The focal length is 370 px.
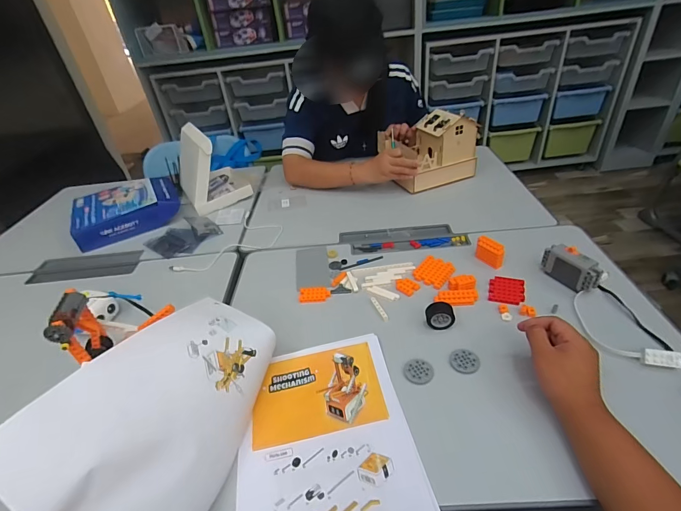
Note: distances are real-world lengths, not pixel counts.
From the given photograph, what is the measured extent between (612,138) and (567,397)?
2337 millimetres

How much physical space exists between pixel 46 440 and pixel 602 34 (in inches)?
99.00

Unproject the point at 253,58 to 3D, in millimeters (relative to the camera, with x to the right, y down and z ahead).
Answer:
(-446, -1004, 1870)

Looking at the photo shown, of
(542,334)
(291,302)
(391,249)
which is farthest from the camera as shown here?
(391,249)

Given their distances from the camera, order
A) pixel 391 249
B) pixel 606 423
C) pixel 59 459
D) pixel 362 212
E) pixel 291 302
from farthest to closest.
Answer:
pixel 362 212 → pixel 391 249 → pixel 291 302 → pixel 606 423 → pixel 59 459

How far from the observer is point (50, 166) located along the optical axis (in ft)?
6.03

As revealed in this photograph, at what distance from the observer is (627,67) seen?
1.91 metres

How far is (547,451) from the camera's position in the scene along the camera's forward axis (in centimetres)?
43.5

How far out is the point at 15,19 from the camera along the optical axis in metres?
1.51

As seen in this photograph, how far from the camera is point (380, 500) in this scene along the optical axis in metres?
0.40

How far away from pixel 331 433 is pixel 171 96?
199.7 centimetres

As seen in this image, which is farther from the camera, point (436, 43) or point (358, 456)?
point (436, 43)

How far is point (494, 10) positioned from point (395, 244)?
1638 mm

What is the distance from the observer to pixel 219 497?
416 mm

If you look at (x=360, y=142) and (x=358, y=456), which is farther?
(x=360, y=142)

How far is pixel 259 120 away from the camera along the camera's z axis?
2.04 m

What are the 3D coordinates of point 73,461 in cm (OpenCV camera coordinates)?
(-24.4, 18.9, 33.6)

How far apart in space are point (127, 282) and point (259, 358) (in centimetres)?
40.6

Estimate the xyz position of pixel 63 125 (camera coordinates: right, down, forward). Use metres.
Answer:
(-1.366, -0.644, 1.810)

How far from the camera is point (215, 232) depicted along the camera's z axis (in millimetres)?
875

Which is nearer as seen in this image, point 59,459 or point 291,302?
point 59,459

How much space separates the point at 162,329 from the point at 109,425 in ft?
0.42

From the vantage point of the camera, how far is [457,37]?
1.80 meters
